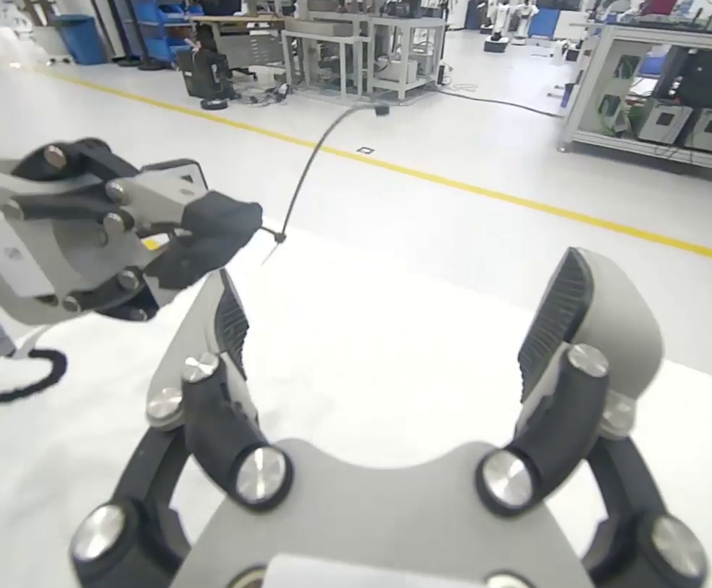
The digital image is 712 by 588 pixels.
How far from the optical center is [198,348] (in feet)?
0.30

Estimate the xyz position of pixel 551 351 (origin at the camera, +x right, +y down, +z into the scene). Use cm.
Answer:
(5.0, 1.4, 8.0)

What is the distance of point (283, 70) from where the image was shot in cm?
388.8

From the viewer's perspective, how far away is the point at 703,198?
1.95 meters

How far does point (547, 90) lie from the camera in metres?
3.86

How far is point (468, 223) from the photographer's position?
1.79 m

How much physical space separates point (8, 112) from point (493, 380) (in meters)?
4.37

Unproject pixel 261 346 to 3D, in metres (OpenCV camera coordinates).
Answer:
(-0.106, 0.057, 0.398)

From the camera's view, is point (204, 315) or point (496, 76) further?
point (496, 76)

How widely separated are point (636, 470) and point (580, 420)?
1.9 centimetres

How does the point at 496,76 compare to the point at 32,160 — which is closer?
the point at 32,160

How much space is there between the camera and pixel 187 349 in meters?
0.09

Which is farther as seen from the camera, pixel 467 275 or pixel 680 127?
pixel 680 127

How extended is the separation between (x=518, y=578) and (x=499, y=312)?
413mm

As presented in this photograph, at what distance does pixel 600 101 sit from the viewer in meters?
2.20

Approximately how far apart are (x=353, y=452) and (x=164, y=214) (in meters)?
0.26

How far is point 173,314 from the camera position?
43.7 centimetres

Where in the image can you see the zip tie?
[306,170]
